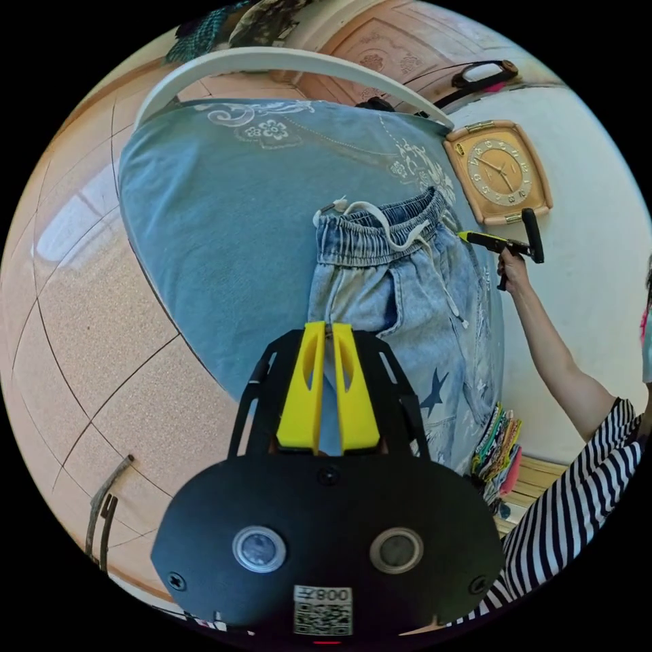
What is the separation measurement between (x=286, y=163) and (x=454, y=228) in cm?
38.0

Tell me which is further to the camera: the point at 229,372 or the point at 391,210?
the point at 391,210

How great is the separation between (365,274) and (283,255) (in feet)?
0.283

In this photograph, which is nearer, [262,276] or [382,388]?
[382,388]

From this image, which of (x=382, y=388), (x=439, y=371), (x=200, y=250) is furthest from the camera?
(x=439, y=371)

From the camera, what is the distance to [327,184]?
0.182 m

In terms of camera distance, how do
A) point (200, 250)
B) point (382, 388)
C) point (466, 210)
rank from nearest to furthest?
point (382, 388), point (200, 250), point (466, 210)

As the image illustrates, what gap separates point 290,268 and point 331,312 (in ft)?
0.181

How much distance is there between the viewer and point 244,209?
0.139 meters

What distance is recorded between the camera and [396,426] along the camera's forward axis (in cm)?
6.5

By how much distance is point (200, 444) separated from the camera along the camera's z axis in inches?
19.99

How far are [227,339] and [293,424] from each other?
0.107 metres

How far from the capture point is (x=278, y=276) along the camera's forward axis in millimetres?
159

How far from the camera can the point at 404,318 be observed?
0.218 metres

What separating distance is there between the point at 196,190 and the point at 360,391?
0.198m

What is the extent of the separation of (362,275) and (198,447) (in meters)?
0.754

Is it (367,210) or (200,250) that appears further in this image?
(367,210)

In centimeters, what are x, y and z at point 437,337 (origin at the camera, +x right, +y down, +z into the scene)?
(17.0, 0.9, 27.3)

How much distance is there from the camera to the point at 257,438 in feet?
0.198

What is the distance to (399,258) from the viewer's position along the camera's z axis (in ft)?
0.730

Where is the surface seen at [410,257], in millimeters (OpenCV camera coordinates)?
(109, -100, 232)

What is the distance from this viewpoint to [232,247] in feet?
0.450

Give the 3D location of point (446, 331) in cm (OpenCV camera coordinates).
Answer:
(19.8, 0.1, 28.8)
